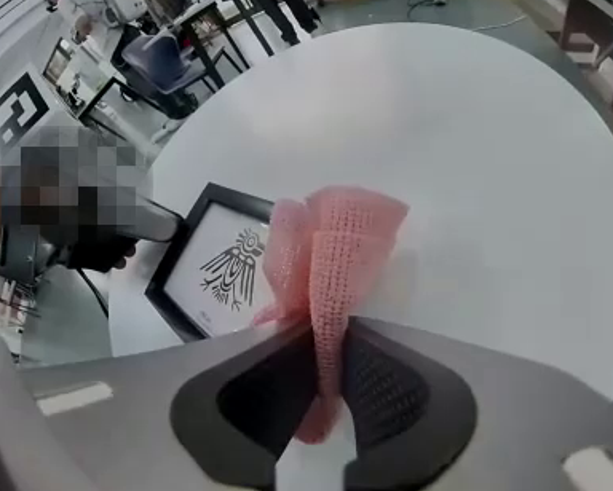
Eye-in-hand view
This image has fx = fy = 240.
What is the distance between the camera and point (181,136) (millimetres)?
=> Point (181,136) appears at a camera distance of 316 millimetres.
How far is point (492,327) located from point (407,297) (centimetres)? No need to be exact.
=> Taking depth into account, point (492,327) and point (407,297) are 5 centimetres apart.
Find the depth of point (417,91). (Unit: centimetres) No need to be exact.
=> Point (417,91) appears at a camera distance of 17 centimetres.
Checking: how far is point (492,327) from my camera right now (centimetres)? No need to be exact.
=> The z-distance from the camera to point (492,327) is 10 centimetres.
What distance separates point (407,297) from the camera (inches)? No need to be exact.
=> From the lens, point (407,297) is about 5 inches away.
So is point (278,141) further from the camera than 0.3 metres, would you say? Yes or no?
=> no
